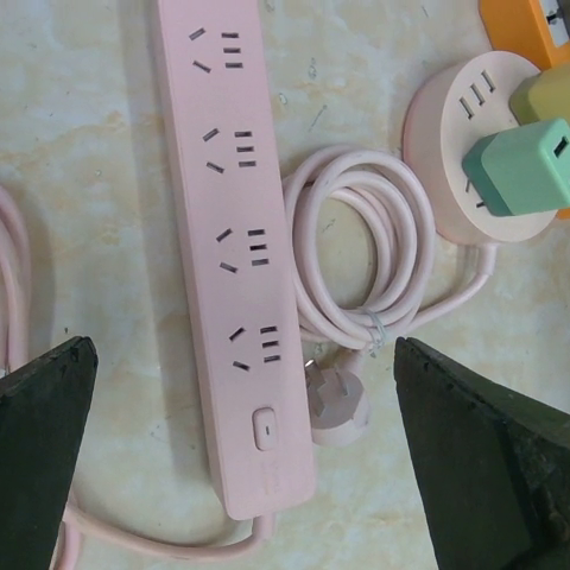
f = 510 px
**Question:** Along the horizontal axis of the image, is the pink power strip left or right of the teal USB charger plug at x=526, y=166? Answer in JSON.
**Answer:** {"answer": "left"}

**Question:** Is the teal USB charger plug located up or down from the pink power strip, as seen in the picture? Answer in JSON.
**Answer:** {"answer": "down"}

